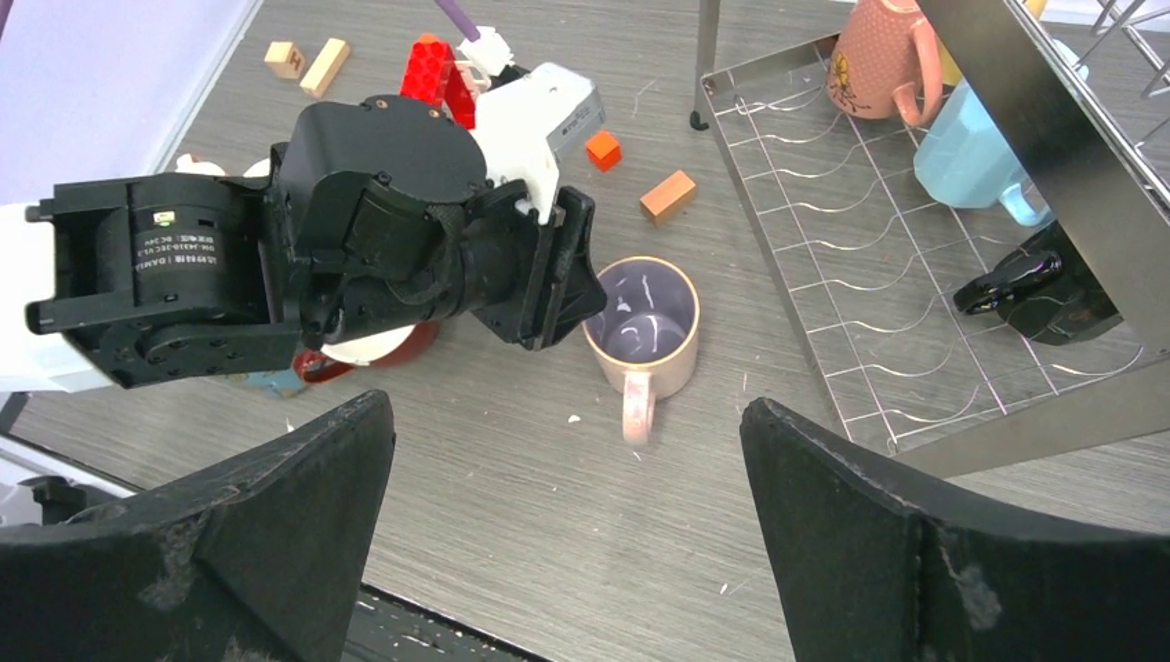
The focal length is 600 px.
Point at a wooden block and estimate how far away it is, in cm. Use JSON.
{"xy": [330, 58], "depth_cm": 71.6}
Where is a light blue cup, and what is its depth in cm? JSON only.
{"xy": [969, 171], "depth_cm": 44.9}
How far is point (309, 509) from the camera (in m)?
0.103
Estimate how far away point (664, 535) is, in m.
0.492
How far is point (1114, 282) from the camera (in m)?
0.168
